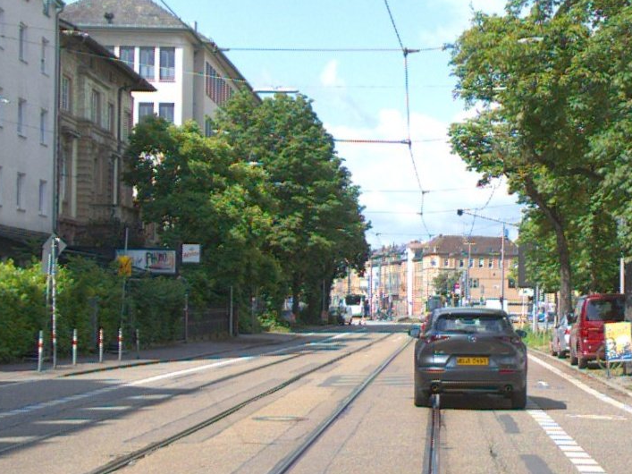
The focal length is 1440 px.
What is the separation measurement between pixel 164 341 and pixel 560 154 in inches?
994

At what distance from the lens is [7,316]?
35111 mm

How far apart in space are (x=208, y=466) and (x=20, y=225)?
4709 cm

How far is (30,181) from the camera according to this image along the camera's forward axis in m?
61.1

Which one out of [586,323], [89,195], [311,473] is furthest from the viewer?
[89,195]

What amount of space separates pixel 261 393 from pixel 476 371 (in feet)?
17.7

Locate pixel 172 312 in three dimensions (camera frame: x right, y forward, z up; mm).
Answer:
(-5770, 59693, -2952)

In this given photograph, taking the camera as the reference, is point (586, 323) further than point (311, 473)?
Yes

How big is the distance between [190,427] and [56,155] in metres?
47.7

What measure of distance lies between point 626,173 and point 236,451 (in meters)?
22.7

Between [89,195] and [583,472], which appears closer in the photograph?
[583,472]

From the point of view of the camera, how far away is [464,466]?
14.0 meters

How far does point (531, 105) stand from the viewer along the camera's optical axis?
33.6 m

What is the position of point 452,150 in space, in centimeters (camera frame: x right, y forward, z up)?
(505, 5312, 304)

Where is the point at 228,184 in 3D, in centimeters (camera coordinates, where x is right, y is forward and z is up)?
(-426, 7261, 246)

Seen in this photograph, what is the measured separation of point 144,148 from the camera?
72.4m

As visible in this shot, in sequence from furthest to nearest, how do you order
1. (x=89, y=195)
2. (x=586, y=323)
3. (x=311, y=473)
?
1. (x=89, y=195)
2. (x=586, y=323)
3. (x=311, y=473)

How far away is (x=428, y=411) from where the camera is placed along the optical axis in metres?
21.4

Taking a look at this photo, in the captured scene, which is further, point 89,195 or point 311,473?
point 89,195

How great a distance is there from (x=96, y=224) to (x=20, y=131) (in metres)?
5.73

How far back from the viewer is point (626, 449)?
15754mm

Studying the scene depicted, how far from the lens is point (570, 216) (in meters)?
52.4

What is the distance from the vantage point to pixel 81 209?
228ft
